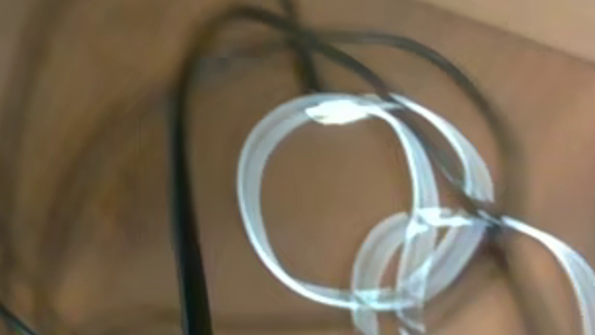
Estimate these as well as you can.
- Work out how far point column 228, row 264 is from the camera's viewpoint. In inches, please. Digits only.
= 12.1
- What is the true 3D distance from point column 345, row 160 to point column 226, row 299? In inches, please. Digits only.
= 3.6
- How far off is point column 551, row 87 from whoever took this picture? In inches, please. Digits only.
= 13.0
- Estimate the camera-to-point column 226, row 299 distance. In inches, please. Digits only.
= 11.8
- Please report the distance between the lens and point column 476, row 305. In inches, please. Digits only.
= 11.5
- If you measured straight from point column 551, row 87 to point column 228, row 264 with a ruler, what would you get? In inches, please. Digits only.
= 7.1
